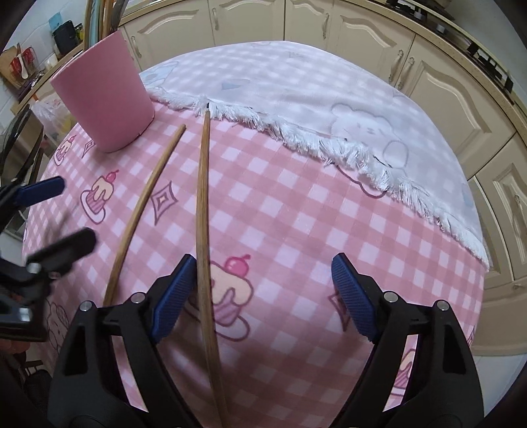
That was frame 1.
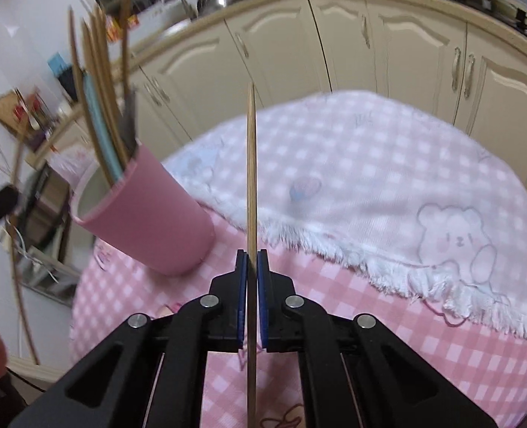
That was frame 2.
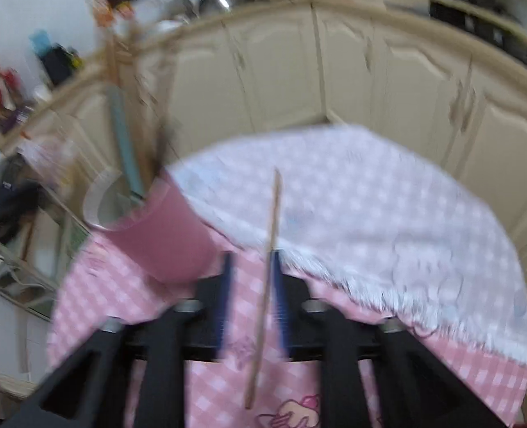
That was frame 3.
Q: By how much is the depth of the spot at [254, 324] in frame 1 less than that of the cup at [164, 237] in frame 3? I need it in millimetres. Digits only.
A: 87
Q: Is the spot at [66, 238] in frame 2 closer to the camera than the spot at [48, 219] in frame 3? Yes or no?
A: Yes
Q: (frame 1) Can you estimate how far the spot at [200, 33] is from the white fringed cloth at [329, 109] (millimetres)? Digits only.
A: 1061
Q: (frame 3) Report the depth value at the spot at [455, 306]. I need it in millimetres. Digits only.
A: 168
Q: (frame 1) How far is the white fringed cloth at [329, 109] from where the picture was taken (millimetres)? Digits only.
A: 171
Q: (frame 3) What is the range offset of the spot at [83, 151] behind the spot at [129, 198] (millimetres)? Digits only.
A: 779
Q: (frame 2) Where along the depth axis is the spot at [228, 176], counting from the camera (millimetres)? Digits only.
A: 248
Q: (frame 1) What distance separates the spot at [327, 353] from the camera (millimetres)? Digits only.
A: 93
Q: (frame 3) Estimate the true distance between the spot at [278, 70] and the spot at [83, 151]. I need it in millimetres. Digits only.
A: 1036
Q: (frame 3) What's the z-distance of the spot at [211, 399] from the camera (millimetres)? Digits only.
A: 171
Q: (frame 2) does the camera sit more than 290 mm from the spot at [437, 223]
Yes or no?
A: No
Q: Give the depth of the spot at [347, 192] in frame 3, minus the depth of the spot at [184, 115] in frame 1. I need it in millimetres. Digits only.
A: 91
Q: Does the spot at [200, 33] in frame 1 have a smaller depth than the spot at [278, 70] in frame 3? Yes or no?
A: Yes
